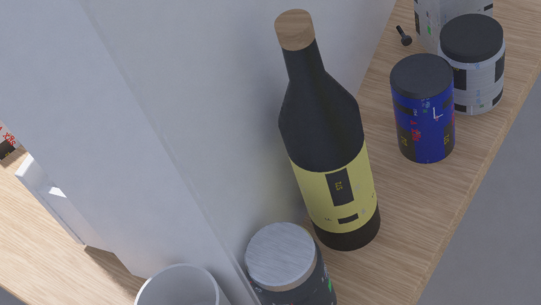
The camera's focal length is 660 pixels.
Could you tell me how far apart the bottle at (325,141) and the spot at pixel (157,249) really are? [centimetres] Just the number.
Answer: 21.2
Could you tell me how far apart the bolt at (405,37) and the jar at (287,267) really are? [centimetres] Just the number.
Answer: 42.2
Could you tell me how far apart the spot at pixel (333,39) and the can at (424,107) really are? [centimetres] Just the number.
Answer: 13.5
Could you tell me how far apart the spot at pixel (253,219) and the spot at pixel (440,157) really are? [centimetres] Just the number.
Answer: 25.2
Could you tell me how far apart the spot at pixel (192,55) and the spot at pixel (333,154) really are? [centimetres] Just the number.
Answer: 17.0
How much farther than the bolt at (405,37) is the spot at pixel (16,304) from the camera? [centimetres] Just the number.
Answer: 88.3
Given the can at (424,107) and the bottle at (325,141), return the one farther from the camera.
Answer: can
